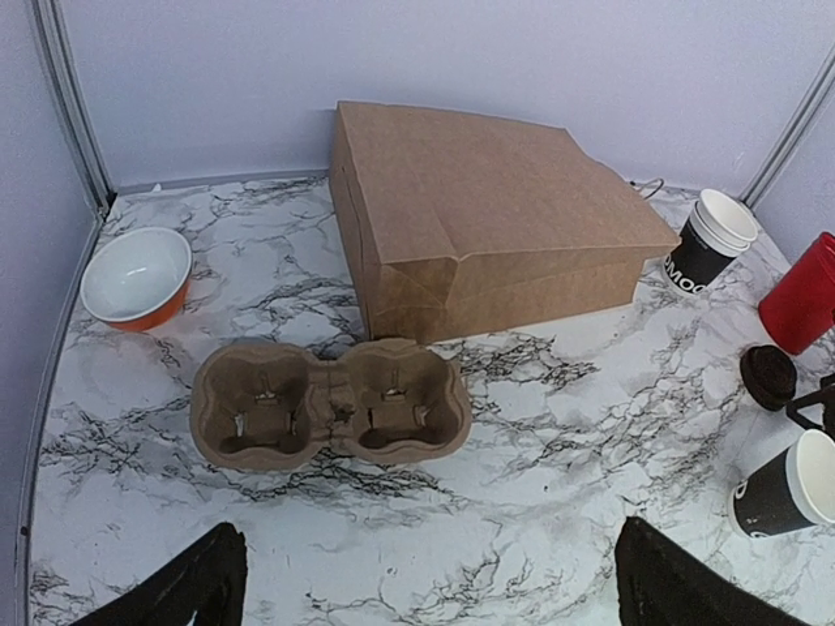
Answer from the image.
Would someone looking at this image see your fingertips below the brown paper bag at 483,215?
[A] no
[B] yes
B

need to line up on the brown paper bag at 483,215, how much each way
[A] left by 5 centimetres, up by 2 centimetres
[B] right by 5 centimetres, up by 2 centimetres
B

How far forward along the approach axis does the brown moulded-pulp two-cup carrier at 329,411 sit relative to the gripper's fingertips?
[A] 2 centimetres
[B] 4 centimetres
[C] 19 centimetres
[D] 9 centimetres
C

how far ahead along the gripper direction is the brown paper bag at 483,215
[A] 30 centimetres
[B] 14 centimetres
A

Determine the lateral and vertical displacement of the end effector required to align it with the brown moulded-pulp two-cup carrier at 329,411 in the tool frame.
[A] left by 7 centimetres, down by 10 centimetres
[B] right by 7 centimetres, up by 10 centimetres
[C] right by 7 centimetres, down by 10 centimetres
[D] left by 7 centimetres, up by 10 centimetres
A

